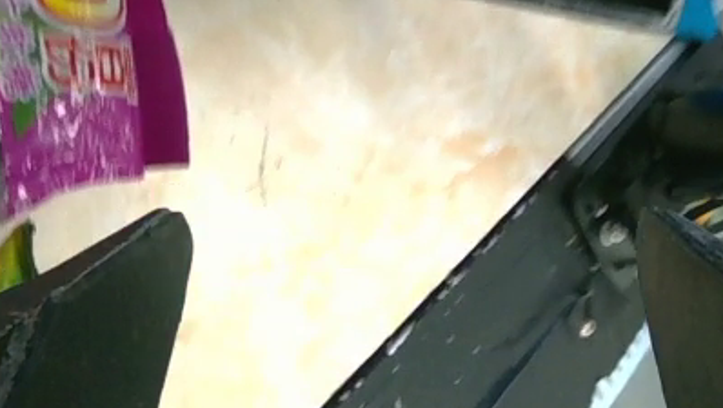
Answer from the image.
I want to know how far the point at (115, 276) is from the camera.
approx. 0.117 meters
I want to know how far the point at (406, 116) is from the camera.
approx. 0.354 meters
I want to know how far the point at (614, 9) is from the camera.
approx. 0.168 meters
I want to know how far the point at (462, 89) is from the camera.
approx. 0.374 meters
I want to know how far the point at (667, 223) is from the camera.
approx. 0.131 meters
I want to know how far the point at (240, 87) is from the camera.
approx. 0.305 meters
